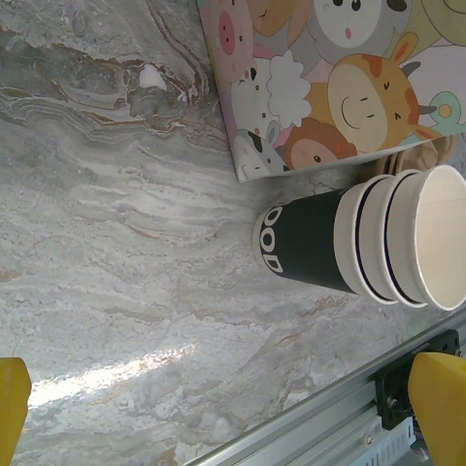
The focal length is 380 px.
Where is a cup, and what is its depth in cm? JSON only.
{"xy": [432, 228], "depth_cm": 24.0}
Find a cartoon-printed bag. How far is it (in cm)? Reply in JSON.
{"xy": [328, 83], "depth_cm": 21.2}
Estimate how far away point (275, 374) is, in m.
0.344
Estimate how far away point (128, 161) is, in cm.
26.6
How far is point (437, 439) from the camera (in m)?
0.083
